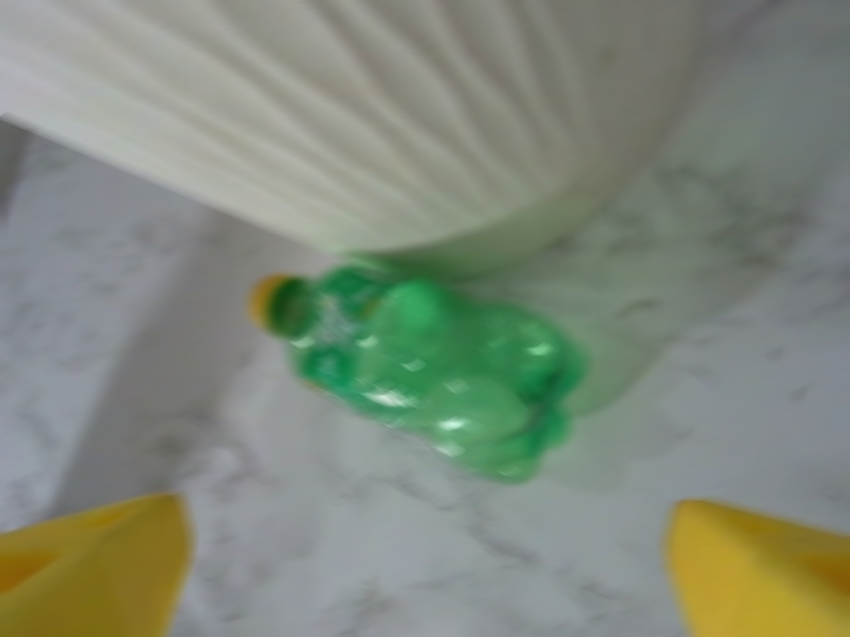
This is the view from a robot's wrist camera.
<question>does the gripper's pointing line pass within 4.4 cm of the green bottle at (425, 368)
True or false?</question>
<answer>true</answer>
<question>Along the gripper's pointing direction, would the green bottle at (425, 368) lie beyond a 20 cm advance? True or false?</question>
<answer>false</answer>
